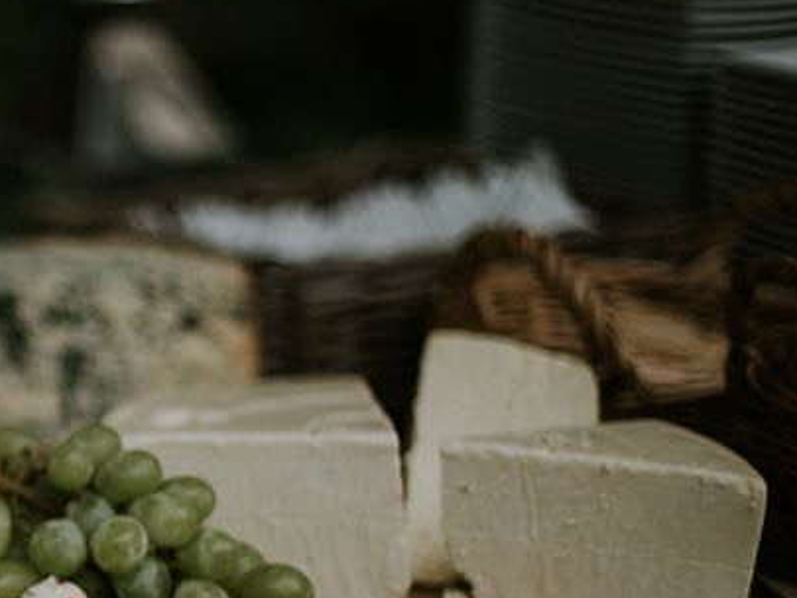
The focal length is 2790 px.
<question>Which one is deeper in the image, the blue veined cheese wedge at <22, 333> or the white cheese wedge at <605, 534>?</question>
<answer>The blue veined cheese wedge.</answer>
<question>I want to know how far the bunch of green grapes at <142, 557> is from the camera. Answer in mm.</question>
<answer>About 954 millimetres.</answer>
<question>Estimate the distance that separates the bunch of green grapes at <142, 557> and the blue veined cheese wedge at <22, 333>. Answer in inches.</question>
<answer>About 10.1 inches.</answer>
